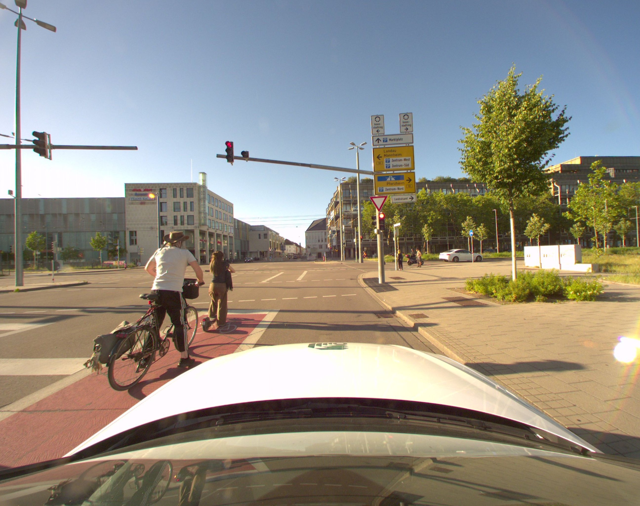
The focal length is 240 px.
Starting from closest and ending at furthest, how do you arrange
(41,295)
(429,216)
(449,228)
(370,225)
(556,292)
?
(556,292)
(41,295)
(429,216)
(370,225)
(449,228)

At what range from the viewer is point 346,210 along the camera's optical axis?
65512mm

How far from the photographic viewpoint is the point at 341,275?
1539cm

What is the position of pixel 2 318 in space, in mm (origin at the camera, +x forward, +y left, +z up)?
(5930, 7980, -1638)

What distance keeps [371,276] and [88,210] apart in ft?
254

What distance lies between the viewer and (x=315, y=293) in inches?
356

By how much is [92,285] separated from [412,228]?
58042mm

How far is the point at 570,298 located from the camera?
6.10 m

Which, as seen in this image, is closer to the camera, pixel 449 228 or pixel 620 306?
pixel 620 306

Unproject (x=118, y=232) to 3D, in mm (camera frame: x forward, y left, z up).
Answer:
(59965, 51687, 4697)

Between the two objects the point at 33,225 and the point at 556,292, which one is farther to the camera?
the point at 33,225

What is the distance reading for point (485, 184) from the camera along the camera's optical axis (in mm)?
7451

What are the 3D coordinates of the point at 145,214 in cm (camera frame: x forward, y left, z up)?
(6064, 4540, 934)

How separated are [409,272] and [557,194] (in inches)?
3284

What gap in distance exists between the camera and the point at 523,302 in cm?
602

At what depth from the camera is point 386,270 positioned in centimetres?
1827

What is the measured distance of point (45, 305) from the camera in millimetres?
7437

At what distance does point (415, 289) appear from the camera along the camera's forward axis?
8892 mm

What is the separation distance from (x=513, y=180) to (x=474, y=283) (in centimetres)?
331

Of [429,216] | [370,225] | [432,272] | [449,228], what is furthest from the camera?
[449,228]

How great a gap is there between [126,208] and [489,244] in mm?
99461

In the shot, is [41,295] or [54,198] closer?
[41,295]

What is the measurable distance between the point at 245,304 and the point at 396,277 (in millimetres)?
8848
